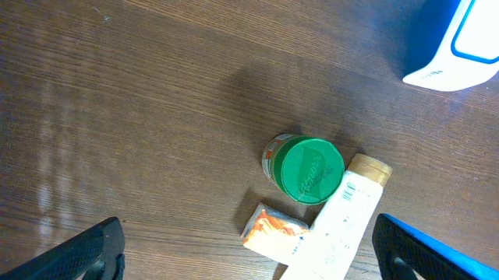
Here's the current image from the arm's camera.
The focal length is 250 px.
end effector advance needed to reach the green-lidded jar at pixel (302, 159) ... 13.8 cm.
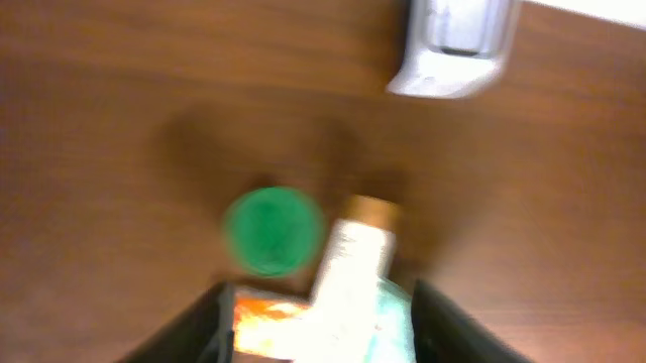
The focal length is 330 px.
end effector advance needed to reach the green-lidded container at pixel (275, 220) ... 13.2 cm.
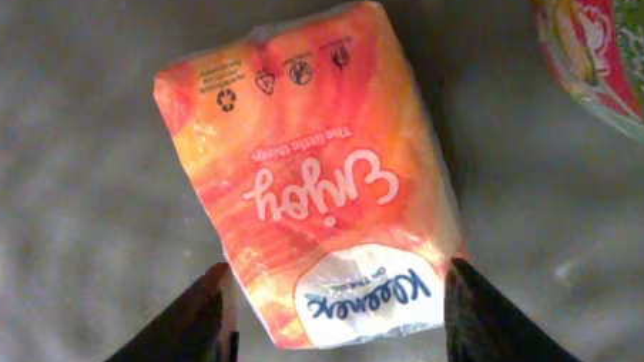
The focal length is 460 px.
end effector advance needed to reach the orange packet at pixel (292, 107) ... 1.1 cm.
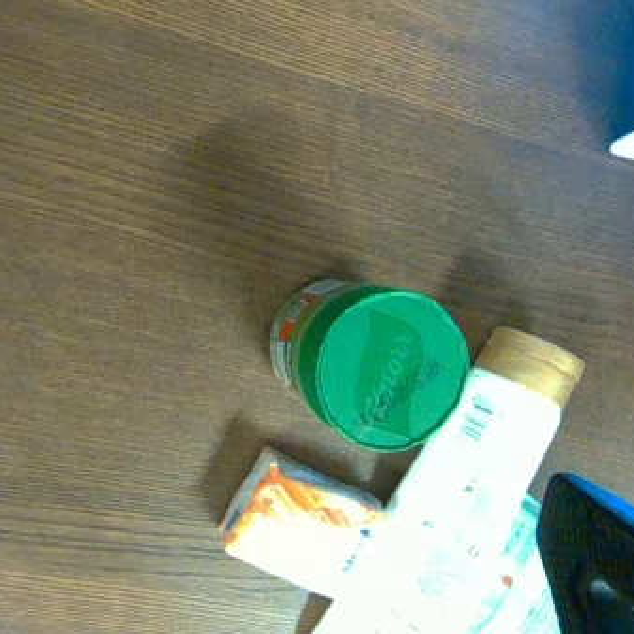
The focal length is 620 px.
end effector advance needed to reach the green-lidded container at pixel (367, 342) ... 13.9 cm.
